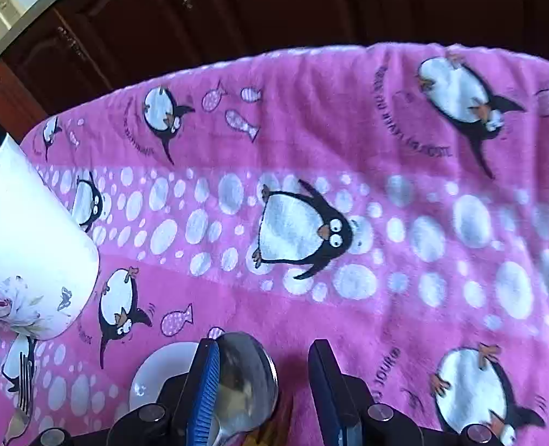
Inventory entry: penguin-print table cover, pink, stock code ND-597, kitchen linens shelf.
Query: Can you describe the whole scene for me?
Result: A pink cloth printed with upside-down and sideways penguins, fish and pale spots fills most of the view, with dark wooden cabinet doors behind it. A white container with a floral design stands at the left, with a fork near the lower left corner. At the bottom, dark gripper fingers are near a shiny spoon and a round white item.
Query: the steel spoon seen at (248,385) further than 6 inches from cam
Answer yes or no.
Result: no
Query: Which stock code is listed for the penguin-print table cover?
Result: ND-597
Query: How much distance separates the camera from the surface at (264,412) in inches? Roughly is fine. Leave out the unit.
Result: 4
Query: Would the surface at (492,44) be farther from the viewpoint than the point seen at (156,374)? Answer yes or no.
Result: yes
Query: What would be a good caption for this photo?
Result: A gripper reaches toward a shiny spoon on a pink penguin-print cloth.
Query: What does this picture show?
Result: It shows a gripper's view of a penguin-patterned pink cloth with a spoon, a fork and a white floral container on it.
